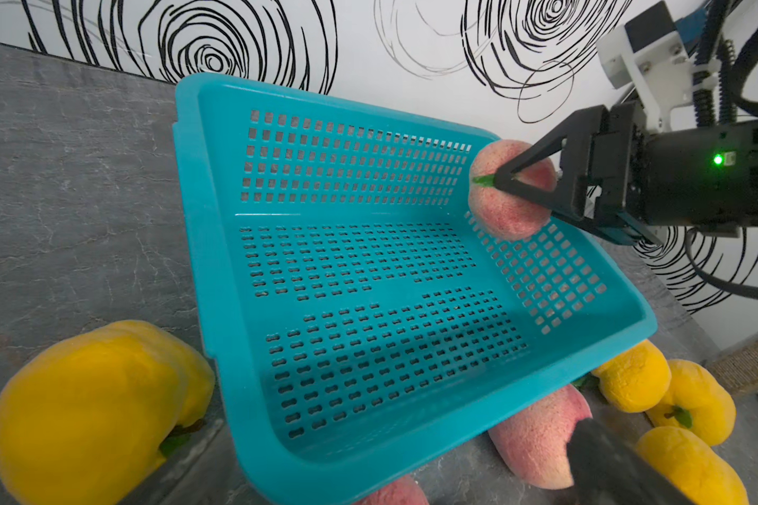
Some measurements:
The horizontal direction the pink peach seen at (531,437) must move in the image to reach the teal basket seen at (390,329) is left.
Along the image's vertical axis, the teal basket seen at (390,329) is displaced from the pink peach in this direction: up.
